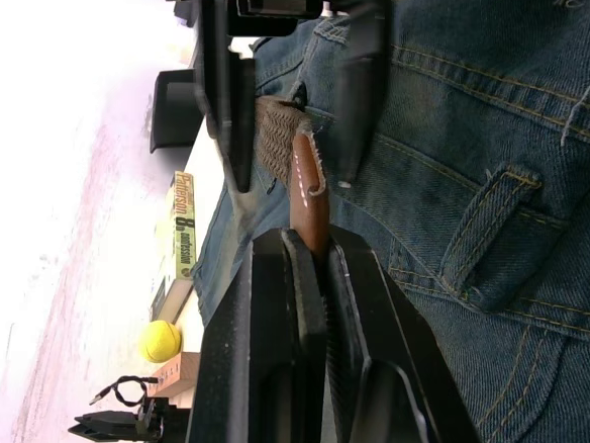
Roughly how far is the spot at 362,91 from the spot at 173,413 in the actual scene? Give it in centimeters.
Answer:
42.3 cm
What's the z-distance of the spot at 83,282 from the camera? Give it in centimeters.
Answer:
70.2 cm
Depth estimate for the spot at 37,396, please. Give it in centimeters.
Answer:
56.1 cm
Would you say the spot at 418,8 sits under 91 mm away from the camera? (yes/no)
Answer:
No
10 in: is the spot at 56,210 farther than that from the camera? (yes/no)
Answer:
Yes
